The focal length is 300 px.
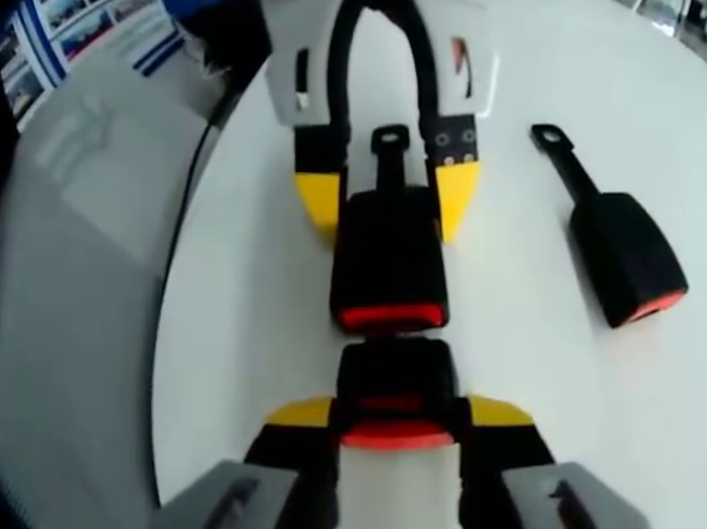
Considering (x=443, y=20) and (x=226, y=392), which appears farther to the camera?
(x=226, y=392)

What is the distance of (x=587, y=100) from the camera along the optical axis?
0.182 meters

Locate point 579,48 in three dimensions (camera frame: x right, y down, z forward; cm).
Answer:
(29.4, -30.1, 23.3)

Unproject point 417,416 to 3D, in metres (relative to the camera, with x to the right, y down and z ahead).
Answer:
(0.022, 0.056, 0.097)

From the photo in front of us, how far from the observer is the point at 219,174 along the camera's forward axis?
23.7 cm

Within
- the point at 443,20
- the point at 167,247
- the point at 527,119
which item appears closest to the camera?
the point at 443,20

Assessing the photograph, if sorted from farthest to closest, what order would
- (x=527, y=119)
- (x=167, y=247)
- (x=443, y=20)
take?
(x=167, y=247) > (x=527, y=119) > (x=443, y=20)

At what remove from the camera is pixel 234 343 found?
15.9 centimetres

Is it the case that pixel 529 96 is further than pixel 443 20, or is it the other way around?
pixel 529 96

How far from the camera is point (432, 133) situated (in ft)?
0.372

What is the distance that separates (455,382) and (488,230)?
0.284ft

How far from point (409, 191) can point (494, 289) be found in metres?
0.066

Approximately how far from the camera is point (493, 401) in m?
0.090

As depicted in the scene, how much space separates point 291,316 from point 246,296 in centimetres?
3.5

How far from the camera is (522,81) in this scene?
0.685 feet

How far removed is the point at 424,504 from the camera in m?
0.098

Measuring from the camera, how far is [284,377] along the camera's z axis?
14.3 centimetres

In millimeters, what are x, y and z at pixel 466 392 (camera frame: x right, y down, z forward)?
(49, 58, 118)

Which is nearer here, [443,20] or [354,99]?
[443,20]

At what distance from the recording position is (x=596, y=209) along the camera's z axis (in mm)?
116

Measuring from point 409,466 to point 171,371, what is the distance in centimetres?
15.6

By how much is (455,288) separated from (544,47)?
0.353 m

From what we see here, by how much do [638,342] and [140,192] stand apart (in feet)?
1.187
